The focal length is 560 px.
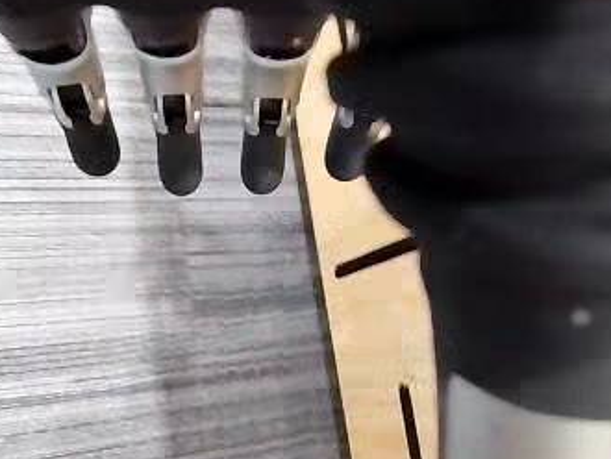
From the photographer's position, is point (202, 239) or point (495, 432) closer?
point (495, 432)

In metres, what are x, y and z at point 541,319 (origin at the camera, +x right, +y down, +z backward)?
(0.026, 0.010, -0.064)

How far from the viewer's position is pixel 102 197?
702 mm

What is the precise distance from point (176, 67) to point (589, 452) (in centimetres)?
12.0

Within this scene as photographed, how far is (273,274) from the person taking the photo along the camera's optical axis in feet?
2.579

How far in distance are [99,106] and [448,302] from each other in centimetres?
11.8

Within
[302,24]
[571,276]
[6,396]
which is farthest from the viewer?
[6,396]

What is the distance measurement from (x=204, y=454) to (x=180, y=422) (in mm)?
50

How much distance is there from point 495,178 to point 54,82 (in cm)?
11.1

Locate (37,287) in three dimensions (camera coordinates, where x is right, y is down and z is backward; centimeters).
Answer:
(-31.5, 6.7, -62.2)

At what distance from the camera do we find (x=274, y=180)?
20.2 centimetres

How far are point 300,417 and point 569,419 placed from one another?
70.5cm

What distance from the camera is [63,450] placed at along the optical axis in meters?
0.573

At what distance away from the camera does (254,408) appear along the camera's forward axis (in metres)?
0.704

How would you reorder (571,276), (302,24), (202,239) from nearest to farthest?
(571,276)
(302,24)
(202,239)

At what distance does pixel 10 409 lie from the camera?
0.561m

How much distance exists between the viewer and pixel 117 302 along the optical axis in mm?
662

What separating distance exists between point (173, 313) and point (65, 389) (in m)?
0.162

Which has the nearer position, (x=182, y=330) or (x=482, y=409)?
(x=482, y=409)

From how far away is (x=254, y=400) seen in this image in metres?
0.708

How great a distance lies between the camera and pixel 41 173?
0.673 metres

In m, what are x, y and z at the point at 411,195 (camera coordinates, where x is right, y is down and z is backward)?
(0.012, -0.004, -0.067)

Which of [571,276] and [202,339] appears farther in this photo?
[202,339]
